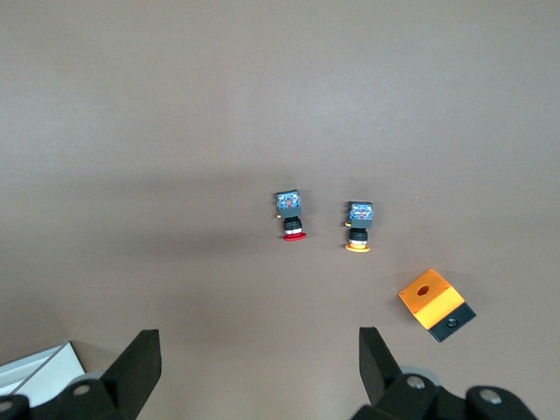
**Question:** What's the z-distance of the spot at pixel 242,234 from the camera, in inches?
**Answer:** 21.9in

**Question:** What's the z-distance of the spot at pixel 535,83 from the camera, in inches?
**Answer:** 19.7in

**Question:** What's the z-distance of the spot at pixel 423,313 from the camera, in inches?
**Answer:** 19.7in

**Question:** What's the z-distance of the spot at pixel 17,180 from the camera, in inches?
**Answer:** 21.4in

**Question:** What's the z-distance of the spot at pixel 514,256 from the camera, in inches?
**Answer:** 21.9in

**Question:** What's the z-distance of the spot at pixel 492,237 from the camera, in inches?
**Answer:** 21.7in

